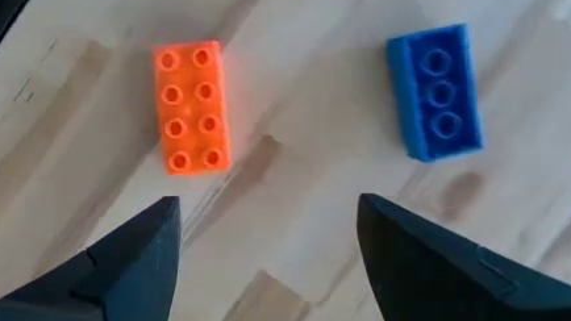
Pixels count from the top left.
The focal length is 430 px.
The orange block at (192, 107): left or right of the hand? left
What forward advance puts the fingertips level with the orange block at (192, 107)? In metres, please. 0.104 metres
